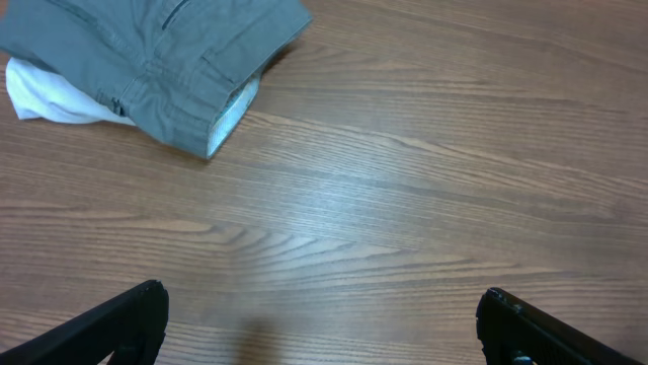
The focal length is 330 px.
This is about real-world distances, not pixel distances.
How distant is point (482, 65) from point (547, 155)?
17.9 cm

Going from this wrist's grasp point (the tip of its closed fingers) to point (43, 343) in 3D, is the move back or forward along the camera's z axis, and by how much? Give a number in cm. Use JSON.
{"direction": "back", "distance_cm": 3.7}

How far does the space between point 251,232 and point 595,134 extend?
0.58 meters

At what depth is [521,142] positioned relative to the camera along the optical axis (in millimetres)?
520

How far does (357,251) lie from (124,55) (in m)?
0.36

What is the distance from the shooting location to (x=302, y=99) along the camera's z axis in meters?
0.47

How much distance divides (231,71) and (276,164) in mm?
133

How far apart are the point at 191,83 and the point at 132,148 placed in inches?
5.47

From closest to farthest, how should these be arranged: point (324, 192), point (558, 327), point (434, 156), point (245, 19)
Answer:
point (558, 327)
point (245, 19)
point (324, 192)
point (434, 156)

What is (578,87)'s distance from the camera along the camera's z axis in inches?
22.04

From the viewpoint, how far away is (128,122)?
15.58 inches

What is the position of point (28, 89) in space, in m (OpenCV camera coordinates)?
(-0.341, -0.108, 0.375)

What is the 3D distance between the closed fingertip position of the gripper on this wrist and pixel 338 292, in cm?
35.3

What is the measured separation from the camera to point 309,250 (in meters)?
0.43

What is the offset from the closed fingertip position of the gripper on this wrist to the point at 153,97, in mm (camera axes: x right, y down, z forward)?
(-177, -122, 244)

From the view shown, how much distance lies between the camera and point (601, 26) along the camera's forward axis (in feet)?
1.95

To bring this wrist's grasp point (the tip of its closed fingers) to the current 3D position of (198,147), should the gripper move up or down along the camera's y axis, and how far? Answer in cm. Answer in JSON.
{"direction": "up", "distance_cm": 7.4}

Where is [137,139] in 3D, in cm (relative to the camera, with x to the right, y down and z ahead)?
(-24.3, -5.7, 42.3)

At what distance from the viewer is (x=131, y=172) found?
41.5 cm

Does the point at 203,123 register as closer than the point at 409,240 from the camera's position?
Yes

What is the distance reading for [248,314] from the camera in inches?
16.03

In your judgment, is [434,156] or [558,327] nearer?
[558,327]

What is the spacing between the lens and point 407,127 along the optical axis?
0.49 meters

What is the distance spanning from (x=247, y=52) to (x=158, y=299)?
0.35m

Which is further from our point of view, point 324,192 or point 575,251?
point 575,251

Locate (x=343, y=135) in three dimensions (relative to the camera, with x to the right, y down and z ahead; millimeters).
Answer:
(27, -69, 471)

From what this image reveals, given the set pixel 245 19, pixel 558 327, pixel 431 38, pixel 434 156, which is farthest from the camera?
pixel 431 38
